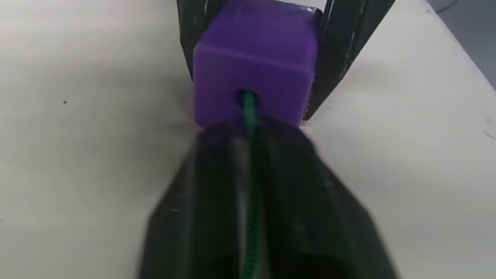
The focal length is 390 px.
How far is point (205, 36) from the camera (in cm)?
9.5
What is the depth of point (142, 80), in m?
0.12
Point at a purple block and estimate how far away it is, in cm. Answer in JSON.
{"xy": [256, 47], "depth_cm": 9.2}
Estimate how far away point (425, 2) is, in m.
0.17
